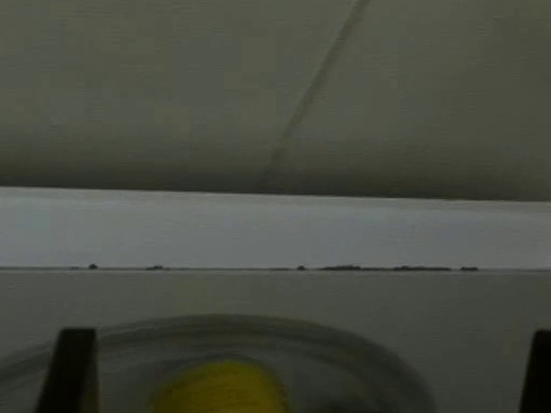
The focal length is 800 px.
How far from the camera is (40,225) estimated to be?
0.266 metres

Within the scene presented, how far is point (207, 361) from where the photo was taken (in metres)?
0.307

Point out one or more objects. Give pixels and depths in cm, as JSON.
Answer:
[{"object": "turntable", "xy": [393, 359], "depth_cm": 33.5}]

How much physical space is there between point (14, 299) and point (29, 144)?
60 millimetres

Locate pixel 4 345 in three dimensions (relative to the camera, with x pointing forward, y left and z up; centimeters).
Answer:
(27.2, 9.6, -4.9)

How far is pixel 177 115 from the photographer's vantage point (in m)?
0.294

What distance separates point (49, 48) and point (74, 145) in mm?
41

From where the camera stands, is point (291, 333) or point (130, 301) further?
point (291, 333)

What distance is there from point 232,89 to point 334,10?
1.72 inches

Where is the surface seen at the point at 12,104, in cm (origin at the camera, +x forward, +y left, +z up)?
(27.2, 9.2, 3.6)

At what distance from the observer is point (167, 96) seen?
287 millimetres

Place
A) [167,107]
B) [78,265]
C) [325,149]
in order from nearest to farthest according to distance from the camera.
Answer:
[78,265] → [167,107] → [325,149]

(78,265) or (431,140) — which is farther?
(431,140)

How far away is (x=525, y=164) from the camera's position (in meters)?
0.363

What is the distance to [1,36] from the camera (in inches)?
10.00

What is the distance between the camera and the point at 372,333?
0.321 metres

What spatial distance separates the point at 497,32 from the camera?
0.307 meters

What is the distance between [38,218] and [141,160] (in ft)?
0.171
